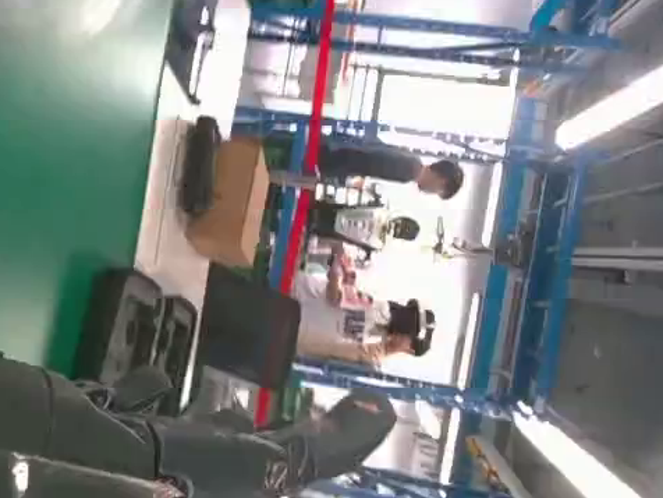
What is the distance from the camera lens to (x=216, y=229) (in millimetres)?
1174

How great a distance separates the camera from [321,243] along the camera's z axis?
4.00 metres

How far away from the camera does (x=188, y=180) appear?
1060mm

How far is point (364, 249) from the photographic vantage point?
12.572 feet

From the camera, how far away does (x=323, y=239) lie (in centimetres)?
399.4

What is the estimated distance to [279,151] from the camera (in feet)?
8.72
